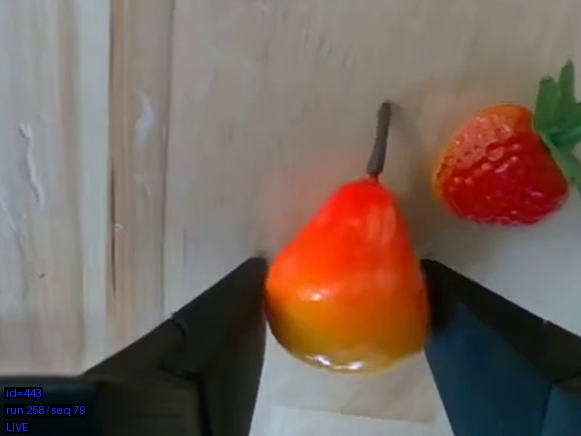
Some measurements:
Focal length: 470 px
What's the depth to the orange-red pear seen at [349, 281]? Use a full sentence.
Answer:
From where the picture was taken, the orange-red pear seen at [349, 281] is about 8.3 cm away.
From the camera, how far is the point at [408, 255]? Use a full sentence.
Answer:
The distance from the camera to the point at [408, 255] is 8.8 cm.
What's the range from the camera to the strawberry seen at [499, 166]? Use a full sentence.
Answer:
Looking through the camera, the strawberry seen at [499, 166] is about 8.0 cm away.
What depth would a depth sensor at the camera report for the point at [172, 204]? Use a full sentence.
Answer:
Along the camera's viewing axis, the point at [172, 204] is 10.1 cm out.
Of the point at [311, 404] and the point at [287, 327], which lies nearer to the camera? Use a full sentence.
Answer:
Between the point at [311, 404] and the point at [287, 327], the lens is nearest to the point at [287, 327].
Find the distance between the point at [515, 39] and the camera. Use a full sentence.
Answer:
The depth at the point at [515, 39] is 8.8 cm.
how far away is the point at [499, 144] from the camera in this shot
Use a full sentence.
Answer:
The point at [499, 144] sits 7.9 cm from the camera.
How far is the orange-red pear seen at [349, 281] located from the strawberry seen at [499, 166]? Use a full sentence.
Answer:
The straight-line distance between the orange-red pear seen at [349, 281] and the strawberry seen at [499, 166] is 3.3 cm.
